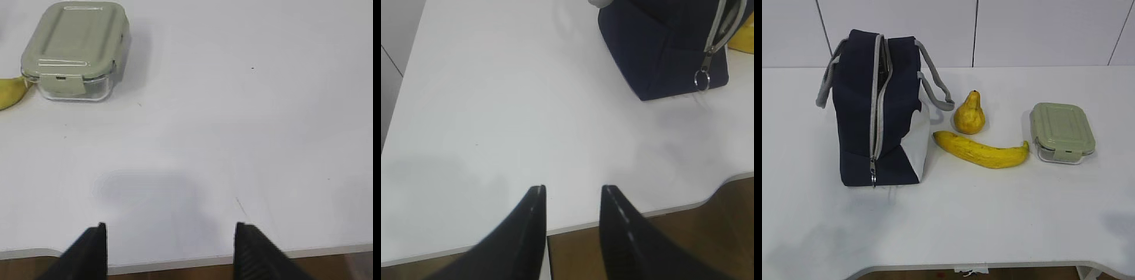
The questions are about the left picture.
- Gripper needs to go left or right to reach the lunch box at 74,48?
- left
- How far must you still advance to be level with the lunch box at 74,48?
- 0.341 metres
